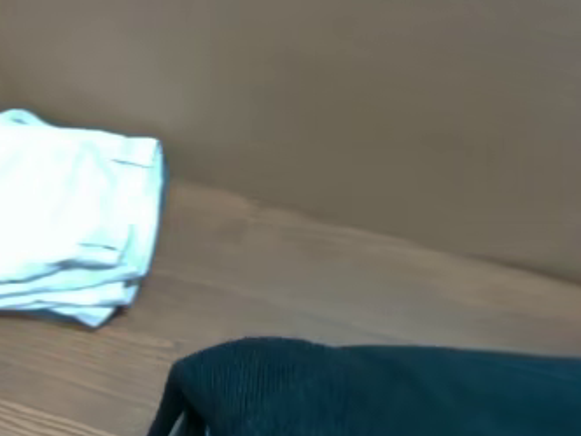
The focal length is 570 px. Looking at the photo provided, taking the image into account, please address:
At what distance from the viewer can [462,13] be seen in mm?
561

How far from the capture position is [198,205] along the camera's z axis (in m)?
0.792

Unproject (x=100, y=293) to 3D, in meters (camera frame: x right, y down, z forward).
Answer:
(-0.214, 0.085, 0.623)

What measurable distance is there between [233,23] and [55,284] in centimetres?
34.8

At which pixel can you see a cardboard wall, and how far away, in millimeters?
[382, 74], 628 millimeters

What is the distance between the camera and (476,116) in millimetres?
647

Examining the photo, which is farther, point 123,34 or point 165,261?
point 165,261

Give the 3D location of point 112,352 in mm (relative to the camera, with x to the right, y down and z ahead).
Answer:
(-203, 154, 629)

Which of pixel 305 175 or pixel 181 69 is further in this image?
pixel 305 175

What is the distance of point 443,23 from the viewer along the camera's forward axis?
0.574m

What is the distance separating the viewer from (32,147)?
684 mm

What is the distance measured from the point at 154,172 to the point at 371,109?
11.23 inches

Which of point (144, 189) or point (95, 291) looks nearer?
point (95, 291)

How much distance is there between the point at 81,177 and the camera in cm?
68.3

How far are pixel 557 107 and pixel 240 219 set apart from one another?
0.404 metres

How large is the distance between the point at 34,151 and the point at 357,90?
0.398m

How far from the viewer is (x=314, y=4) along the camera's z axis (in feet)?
1.914

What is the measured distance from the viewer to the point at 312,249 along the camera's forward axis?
775 millimetres
